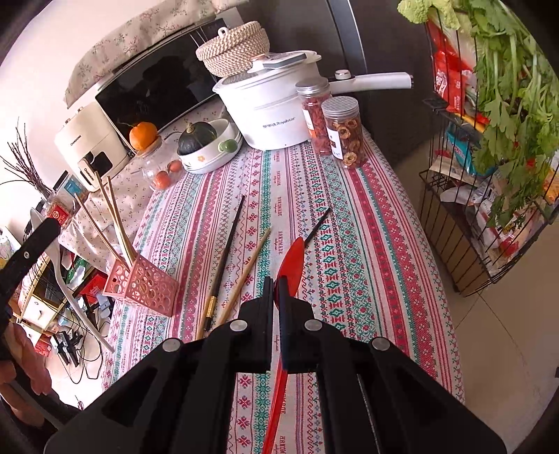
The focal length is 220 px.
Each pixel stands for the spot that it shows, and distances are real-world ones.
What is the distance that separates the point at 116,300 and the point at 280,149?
0.51m

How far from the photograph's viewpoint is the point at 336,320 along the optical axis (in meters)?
0.23

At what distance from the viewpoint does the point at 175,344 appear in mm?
64

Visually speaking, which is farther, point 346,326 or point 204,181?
point 204,181

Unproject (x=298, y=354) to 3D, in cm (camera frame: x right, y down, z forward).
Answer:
(0.8, 4.4, 6.8)

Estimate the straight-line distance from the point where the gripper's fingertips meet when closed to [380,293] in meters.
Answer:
0.16

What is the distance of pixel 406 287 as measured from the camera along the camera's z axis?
0.21 m

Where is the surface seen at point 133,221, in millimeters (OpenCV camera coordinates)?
(-547, -34, 696)

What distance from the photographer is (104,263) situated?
2.407 ft

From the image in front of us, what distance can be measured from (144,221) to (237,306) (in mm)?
380

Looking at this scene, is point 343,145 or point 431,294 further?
point 343,145

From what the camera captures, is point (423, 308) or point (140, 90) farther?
point (140, 90)

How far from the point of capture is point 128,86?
1.324ft

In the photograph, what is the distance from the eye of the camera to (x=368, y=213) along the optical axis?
292mm

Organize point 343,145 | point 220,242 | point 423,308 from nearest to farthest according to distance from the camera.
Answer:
point 423,308 < point 343,145 < point 220,242

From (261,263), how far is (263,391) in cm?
17.8

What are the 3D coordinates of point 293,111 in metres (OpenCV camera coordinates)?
(0.035, -0.226, 0.363)

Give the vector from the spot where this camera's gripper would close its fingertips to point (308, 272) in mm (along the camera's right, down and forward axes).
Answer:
(42, 18, 147)

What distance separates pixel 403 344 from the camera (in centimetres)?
17.6

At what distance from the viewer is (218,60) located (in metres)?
0.35

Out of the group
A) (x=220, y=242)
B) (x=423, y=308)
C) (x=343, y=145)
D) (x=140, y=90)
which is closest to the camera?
(x=423, y=308)

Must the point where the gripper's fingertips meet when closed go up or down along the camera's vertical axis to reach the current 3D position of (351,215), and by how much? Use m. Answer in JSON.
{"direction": "up", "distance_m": 0.058}

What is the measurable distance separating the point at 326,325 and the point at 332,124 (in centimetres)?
30.3

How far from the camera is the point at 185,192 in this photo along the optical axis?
0.49m

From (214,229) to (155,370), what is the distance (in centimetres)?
34.2

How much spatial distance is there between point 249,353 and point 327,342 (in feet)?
0.09

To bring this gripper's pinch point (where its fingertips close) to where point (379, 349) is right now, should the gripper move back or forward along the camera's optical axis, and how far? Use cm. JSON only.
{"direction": "back", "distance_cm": 6.8}
